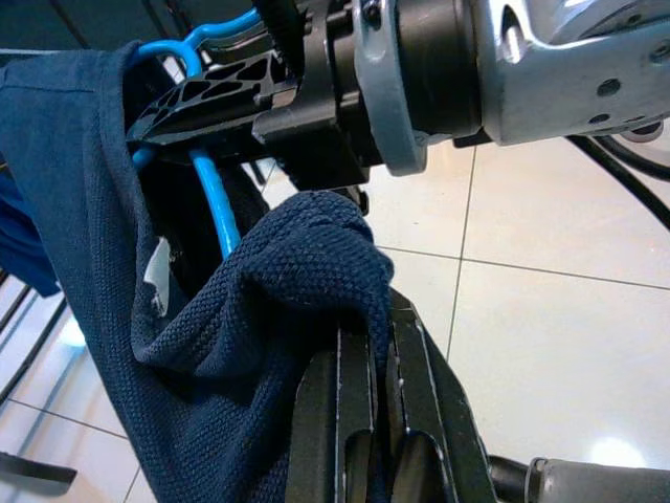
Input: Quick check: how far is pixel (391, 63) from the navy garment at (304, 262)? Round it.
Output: about 6cm
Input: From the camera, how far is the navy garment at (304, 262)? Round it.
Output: about 8cm
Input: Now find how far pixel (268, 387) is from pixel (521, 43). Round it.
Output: about 10cm
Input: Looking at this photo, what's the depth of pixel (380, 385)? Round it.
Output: about 8cm
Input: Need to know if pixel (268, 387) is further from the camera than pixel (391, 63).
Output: no
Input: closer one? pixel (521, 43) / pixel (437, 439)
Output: pixel (437, 439)
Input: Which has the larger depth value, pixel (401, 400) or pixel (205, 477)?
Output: pixel (205, 477)
